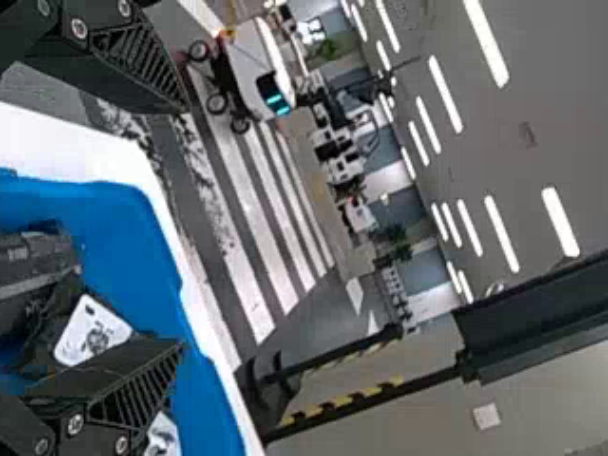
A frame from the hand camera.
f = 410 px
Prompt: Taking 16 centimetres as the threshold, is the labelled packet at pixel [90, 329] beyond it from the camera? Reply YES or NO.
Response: YES

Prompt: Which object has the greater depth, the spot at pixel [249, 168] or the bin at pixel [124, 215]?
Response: Probably the spot at pixel [249, 168].

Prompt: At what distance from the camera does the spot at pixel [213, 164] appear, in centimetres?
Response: Somewhere near 316.8 centimetres.

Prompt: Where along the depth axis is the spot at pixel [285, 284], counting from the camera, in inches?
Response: It's roughly 145.8 inches from the lens.

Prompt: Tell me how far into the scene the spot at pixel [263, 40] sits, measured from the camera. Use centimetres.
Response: Roughly 349.1 centimetres.

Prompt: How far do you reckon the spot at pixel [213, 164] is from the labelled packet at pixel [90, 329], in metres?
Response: My estimate is 2.915 metres.

